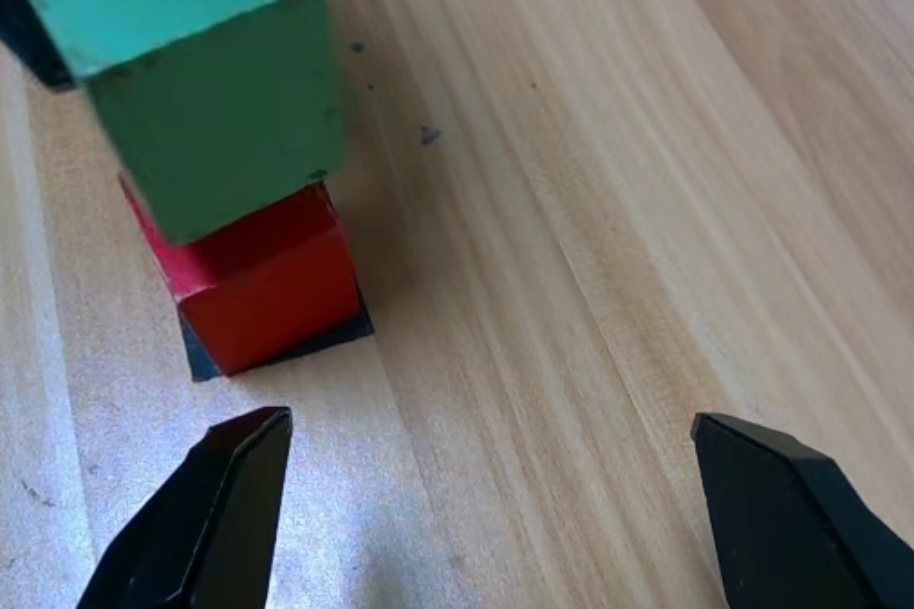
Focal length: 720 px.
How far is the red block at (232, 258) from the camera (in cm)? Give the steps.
Real span ≈ 3.8 cm
Edges: (166, 284), (336, 218)
Span in the image = √((336 − 166)² + (284 − 218)²) = 182 px
Depth = focal length × real span ÷ span in the image = 720 × 3.8 ÷ 182 = 15.0 cm
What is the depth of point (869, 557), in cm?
8.3
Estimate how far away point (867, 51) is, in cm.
22.6
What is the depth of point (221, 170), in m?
0.127
